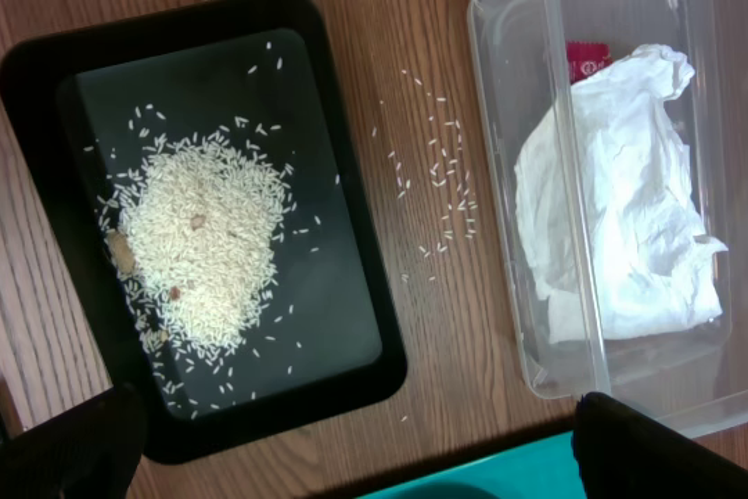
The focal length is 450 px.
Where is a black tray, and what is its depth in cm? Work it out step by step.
Pixel: (171, 60)
Edge pixels: (67, 263), (359, 176)
Apparent size = √((359 - 67)² + (263 - 176)²) = 305 px
Real size ≈ 20.6 cm
Depth = focal length × real size / apparent size = 450 × 20.6 / 305 = 30.4 cm
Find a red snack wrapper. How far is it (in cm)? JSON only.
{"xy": [589, 57], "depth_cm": 29.2}
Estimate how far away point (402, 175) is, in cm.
33.0
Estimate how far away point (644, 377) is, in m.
0.387
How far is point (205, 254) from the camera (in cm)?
31.3
